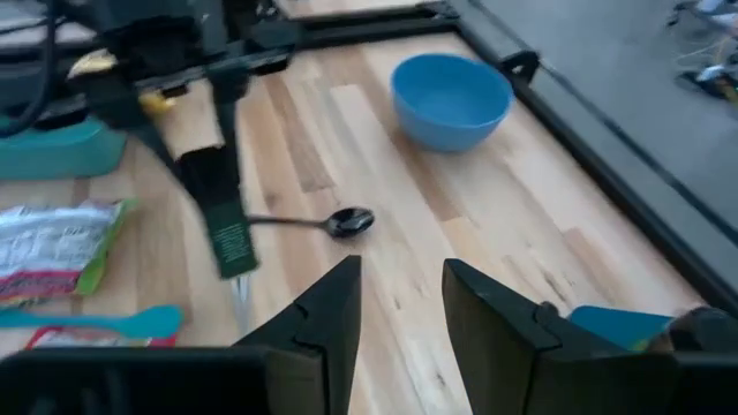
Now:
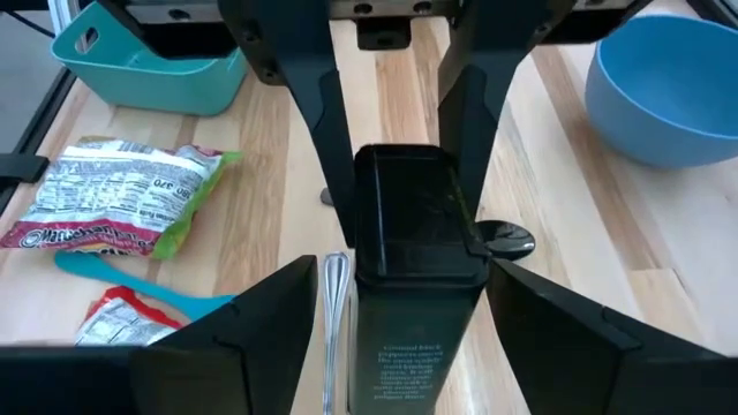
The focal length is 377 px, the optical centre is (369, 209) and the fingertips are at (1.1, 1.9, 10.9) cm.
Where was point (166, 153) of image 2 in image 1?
[69, 208]
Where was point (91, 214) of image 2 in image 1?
[9, 270]
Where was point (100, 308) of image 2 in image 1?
[35, 343]
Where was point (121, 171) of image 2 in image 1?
[31, 229]
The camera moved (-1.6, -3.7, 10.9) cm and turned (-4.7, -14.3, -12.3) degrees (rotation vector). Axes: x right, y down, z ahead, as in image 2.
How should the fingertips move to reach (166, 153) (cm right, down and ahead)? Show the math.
Same point in image 1: (69, 208)
Lens distortion: small
With the camera's turn undone = (69, 208) rotated by (4.7, 14.3, 12.3) degrees = (206, 133)
Parallax in x = 206 - 166 = 40 px
Pixels from centre = 206 - 369 = -163 px
Depth = (focal length * move right - pixels from centre * move ahead) / parallax = (377 * (-1.6) - (-163) * 10.9) / 40 = (-603.2 - (-1776.7)) / 40 = 1173.5 / 40 = 29.3 cm
Right of the camera = (x - centre x) * depth / focal length = (166 - 369) * 29.3 / 377 = -15.8 cm
Down from the camera = (y - centre y) * depth / focal length = (153 - 209) * 29.3 / 377 = -4.4 cm
From the fingertips = (right, down, depth) - fingertips = (-15.8, -4.4, 29.3) - (1.1, 1.9, 10.9) = (-16.9, -6.3, 18.4) cm
Between the fingers? no
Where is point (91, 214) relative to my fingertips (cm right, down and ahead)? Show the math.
Same point in image 1: (9, 270)
Lens distortion: small
With the camera's turn undone = (9, 270) rotated by (4.7, 14.3, 12.3) degrees = (156, 176)
Parallax in x = 156 - 91 = 65 px
Pixels from centre = 156 - 369 = -213 px
Depth = (focal length * move right - pixels from centre * move ahead) / parallax = (377 * (-1.6) - (-213) * 10.9) / 65 = (-603.2 - (-2321.7)) / 65 = 1718.5 / 65 = 26.4 cm
Right of the camera ≈ -19.6 cm
Down from the camera ≈ 0.4 cm
From the fingertips = (right, down, depth) - fingertips = (-19.6, 0.4, 26.4) - (1.1, 1.9, 10.9) = (-20.7, -1.5, 15.5) cm
Between the fingers? no
